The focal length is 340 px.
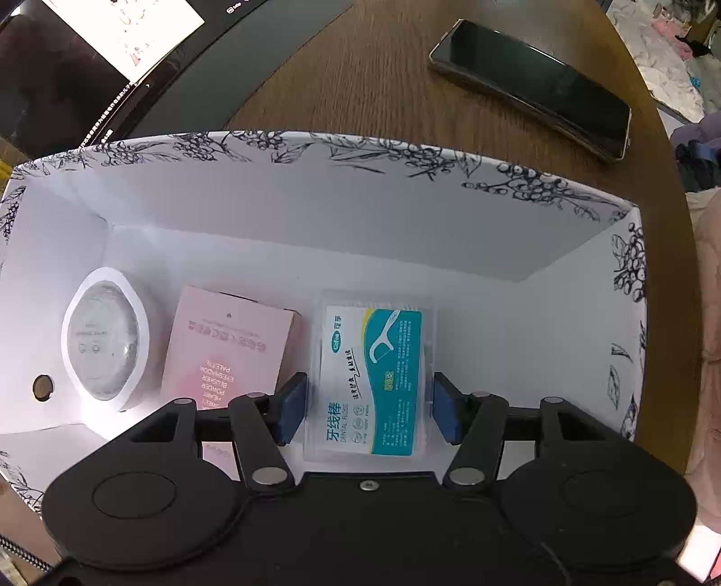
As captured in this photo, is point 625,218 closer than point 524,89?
Yes

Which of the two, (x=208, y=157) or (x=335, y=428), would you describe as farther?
(x=335, y=428)

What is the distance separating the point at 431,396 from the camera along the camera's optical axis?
0.12 meters

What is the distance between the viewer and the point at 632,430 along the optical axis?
6.5 centimetres

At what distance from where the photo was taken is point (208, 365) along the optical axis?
0.15m

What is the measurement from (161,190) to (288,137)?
0.259ft

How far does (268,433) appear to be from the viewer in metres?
0.08

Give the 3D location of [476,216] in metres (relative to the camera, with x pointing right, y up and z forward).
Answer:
(0.035, 0.026, 0.103)

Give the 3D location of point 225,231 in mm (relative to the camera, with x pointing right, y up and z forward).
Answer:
(-75, 34, 163)

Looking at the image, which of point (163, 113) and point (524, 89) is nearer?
point (524, 89)

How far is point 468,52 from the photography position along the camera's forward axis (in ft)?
0.62

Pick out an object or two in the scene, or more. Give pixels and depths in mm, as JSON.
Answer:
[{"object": "round white case", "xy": [106, 345], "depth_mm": 140}, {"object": "phone", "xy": [532, 86], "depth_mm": 182}, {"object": "box", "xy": [406, 212], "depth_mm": 112}, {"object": "floss pack", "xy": [374, 379], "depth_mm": 124}, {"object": "pink carton", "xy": [225, 347], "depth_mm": 146}]

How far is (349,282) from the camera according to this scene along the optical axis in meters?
0.16

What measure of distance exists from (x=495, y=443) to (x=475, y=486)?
17mm

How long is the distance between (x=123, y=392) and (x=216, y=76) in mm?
239

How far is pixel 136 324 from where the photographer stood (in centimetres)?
14.4

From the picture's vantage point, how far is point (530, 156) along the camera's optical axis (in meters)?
0.18

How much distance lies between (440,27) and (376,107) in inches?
4.57
